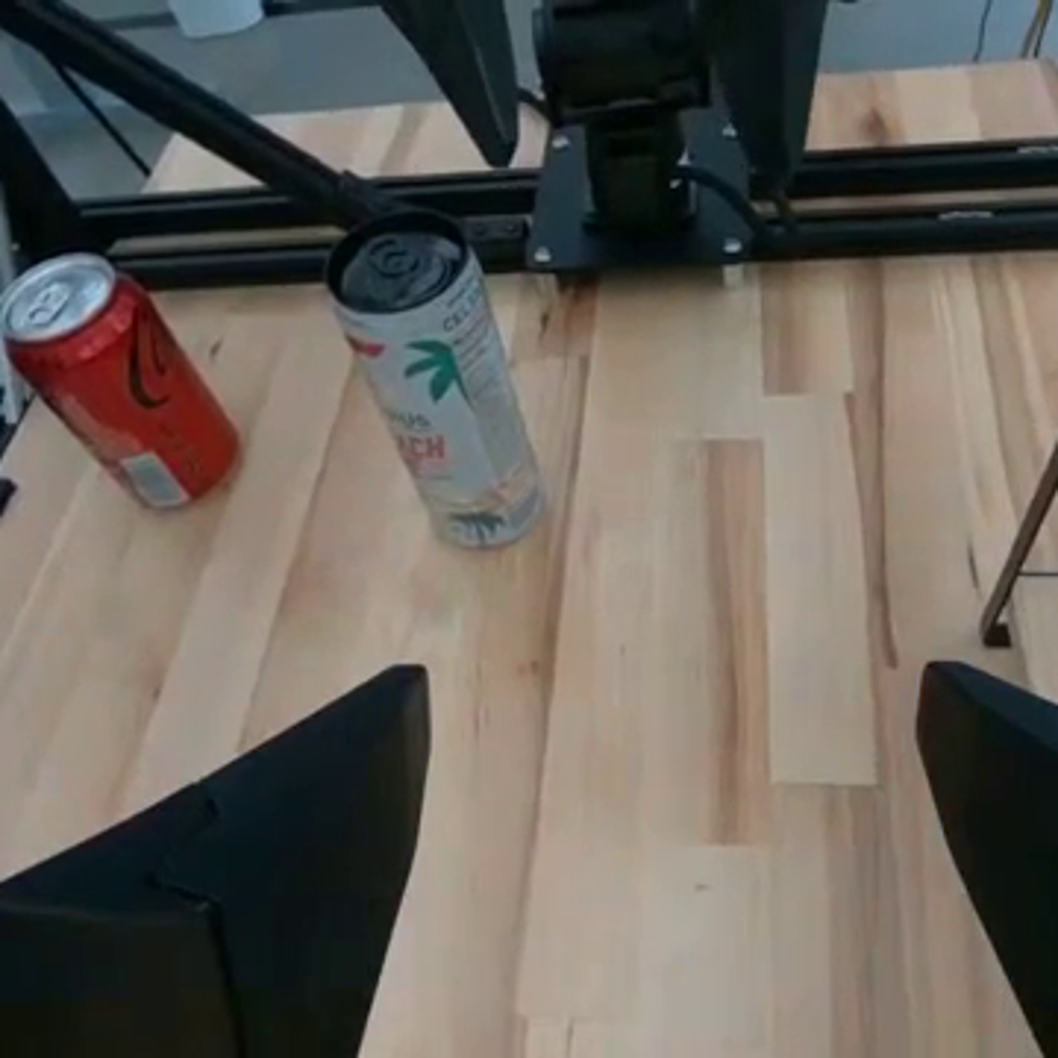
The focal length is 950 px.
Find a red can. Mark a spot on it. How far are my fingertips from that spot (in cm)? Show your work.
Where the fingertips would meet: pixel (689, 697), depth ~ 10.9 cm
Red can: pixel (95, 354), depth ~ 42.2 cm
Ahead = object depth - fingertip depth = 42.2 - 10.9 = 31.3 cm
Right of the fingertips ~ -23.5 cm
Down from the fingertips ~ -10.0 cm
Distance = sqrt(ahead**2 + right**2 + down**2) = sqrt(31.3**2 + (-23.5)**2 + (-10.0)**2) = 40.4 cm
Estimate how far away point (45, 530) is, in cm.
51.1
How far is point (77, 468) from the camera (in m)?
0.53
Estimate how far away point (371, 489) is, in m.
0.49
